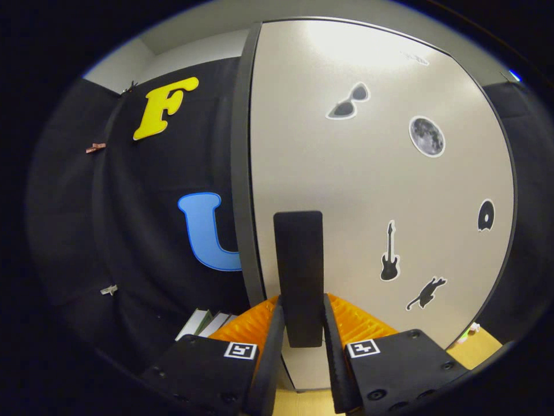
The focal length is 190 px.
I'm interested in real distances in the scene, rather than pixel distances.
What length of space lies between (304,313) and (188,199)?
617 mm

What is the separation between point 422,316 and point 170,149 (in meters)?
0.859

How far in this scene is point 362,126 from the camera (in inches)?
5.61

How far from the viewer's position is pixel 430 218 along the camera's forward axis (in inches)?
5.51

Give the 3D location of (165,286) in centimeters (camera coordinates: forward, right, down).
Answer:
(64.1, -49.1, 37.1)

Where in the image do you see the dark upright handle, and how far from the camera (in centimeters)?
(299,277), 11.4 centimeters

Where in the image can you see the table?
(482, 350)

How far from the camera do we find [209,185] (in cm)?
61.4

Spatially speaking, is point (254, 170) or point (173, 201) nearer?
point (254, 170)

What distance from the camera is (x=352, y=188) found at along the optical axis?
0.146m

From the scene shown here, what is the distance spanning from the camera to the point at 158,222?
0.638 metres

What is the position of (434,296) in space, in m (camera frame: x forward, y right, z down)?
(0.147, 0.191, 0.126)

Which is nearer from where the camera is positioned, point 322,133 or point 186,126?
point 322,133

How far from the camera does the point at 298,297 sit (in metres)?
0.115

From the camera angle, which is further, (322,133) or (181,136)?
(181,136)

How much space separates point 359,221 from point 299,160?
0.077 m

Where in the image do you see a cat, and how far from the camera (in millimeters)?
(426, 292), 149 millimeters

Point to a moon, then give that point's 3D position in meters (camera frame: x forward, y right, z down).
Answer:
(427, 137), at (0.135, 0.149, -0.087)

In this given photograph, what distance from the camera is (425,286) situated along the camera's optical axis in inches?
5.85

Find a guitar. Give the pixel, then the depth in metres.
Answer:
[389, 255], 0.151 metres

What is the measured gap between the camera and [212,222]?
2.042ft

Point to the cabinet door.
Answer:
[378, 173]

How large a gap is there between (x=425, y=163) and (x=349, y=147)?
83 mm
